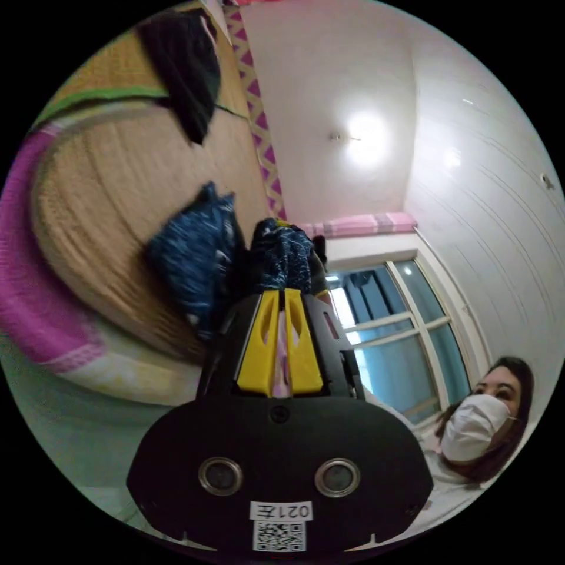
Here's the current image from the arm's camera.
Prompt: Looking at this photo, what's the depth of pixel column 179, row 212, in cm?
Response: 21.3 cm

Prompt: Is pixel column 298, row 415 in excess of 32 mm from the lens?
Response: yes

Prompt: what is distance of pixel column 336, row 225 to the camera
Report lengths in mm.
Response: 2125 mm

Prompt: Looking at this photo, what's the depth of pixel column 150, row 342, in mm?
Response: 133 mm

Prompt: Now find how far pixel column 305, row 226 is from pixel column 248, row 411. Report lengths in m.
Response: 2.262 m

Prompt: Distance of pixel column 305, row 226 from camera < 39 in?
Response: no

